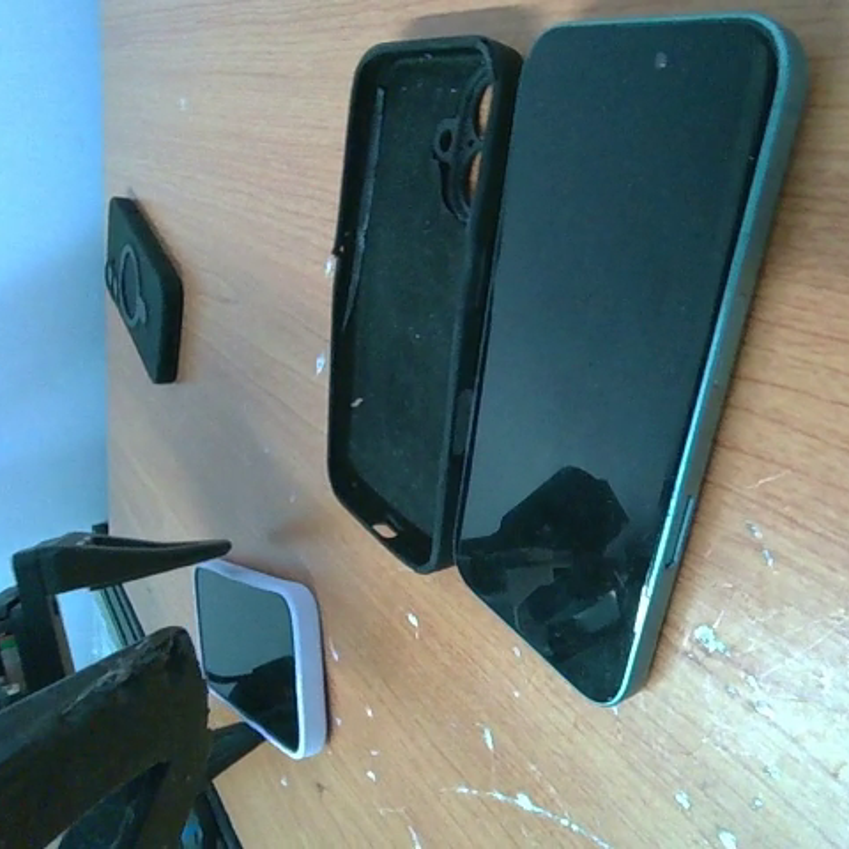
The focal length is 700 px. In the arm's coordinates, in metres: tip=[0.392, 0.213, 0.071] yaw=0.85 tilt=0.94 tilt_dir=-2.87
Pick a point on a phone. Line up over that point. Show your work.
Phone: pixel (657, 124)
Going straight down, the gripper lands at: (769, 581)
Gap right in the picture ≈ -0.015 m
Gap up in the picture ≈ 0.088 m
Picture right, in the arm's axes = (cos(yaw), sin(yaw)) = (cos(0.85), sin(0.85)) = (0.660, 0.751)
Picture up, in the arm's axes = (-sin(yaw), cos(yaw)) = (-0.751, 0.660)
Move = gap right * picture right + gap up * picture up = -0.015 * (0.660, 0.751) + 0.088 * (-0.751, 0.660) = (-0.076, 0.047) m
New position = tip + move = (0.392, 0.213) + (-0.076, 0.047) = (0.316, 0.260) m
Length of the move = sqrt((-0.076)^2 + 0.047^2) = 0.089 m
Lined up before moving (within 0.02 m)? 0.089 >= 0.02, so no
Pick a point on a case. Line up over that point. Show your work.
Case: pixel (432, 101)
Going straight down, the gripper lands at: (769, 581)
Gap right in the picture ≈ -0.099 m
Gap up in the picture ≈ 0.122 m
Picture right, in the arm's axes = (cos(yaw), sin(yaw)) = (cos(0.85), sin(0.85)) = (0.660, 0.751)
Picture up, in the arm's axes = (-sin(yaw), cos(yaw)) = (-0.751, 0.660)
Move = gap right * picture right + gap up * picture up = -0.099 * (0.660, 0.751) + 0.122 * (-0.751, 0.660) = (-0.157, 0.006) m
New position = tip + move = (0.392, 0.213) + (-0.157, 0.006) = (0.235, 0.219) m
Length of the move = sqrt((-0.157)^2 + 0.006^2) = 0.157 m
Lined up before moving (within 0.02 m)? 0.157 >= 0.02, so no
